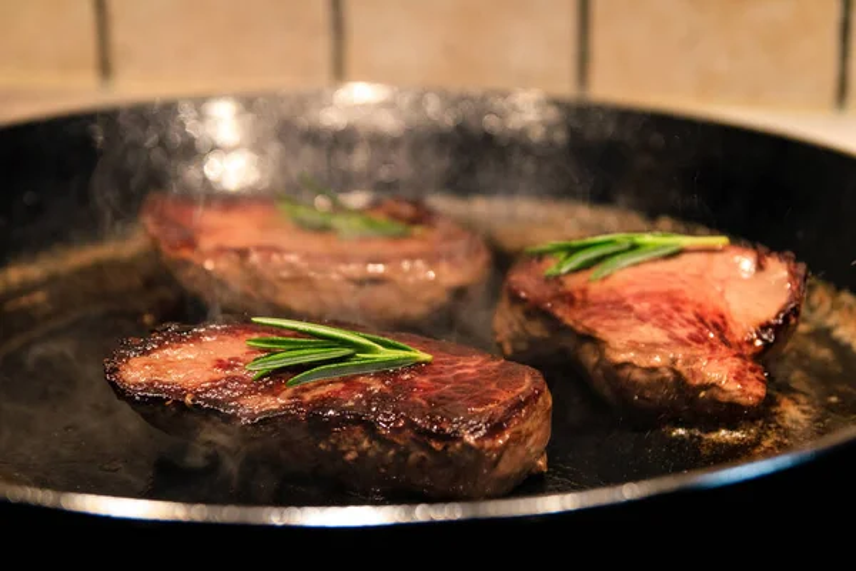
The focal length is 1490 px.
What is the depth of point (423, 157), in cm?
56.3
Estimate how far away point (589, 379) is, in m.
0.396
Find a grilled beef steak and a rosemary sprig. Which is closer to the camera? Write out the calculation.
Grilled beef steak: pixel (345, 414), depth ≈ 35.2 cm
Rosemary sprig: pixel (618, 251), depth ≈ 42.1 cm
Compare the depths: 35.2 < 42.1
Closer: grilled beef steak
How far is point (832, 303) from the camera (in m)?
0.447
